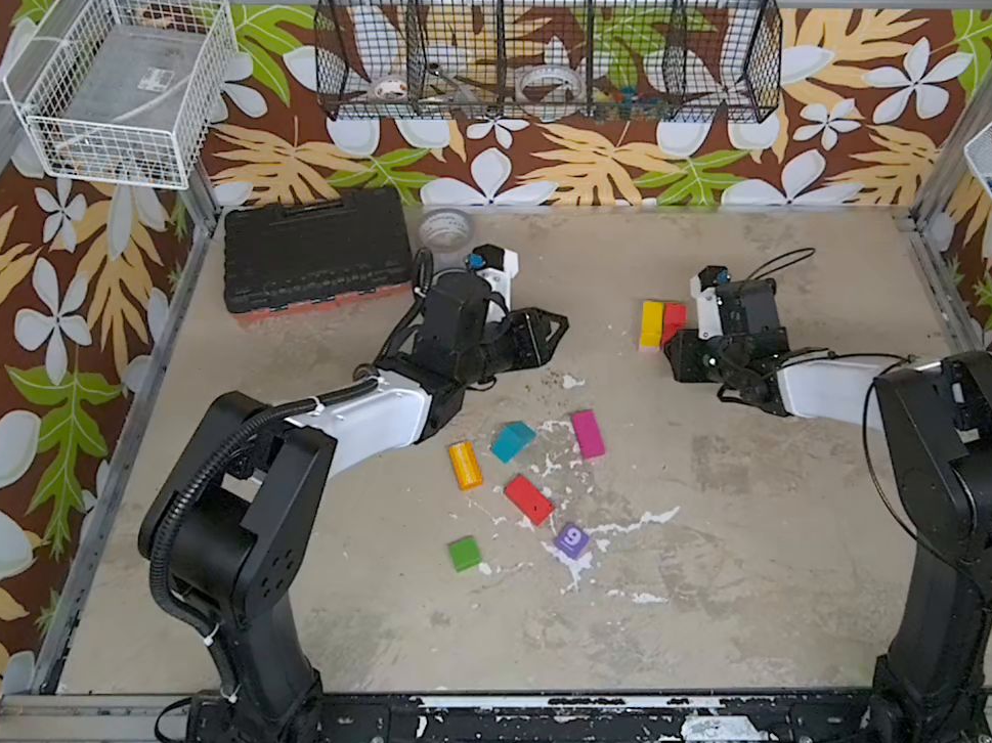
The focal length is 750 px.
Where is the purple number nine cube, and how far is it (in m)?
(572, 539), 0.876 m
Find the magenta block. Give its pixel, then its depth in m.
(584, 422), 0.992 m
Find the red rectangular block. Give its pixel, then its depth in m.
(521, 489), 0.938 m
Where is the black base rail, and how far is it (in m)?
(384, 740), 0.754 m
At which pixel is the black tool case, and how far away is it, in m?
(278, 255), 1.131 m
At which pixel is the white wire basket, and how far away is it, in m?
(126, 80), 0.875 m
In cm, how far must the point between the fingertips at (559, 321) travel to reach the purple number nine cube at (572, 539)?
25.7
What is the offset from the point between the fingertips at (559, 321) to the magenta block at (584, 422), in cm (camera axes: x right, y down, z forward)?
3.5, 13.6, 6.8
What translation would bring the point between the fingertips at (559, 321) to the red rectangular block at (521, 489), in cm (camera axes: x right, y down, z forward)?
-4.7, 21.1, 1.4
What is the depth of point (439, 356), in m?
0.745
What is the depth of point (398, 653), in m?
0.812
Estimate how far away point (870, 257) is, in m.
1.200
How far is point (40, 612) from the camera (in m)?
0.850
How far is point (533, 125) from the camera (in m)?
1.140
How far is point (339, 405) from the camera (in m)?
0.593
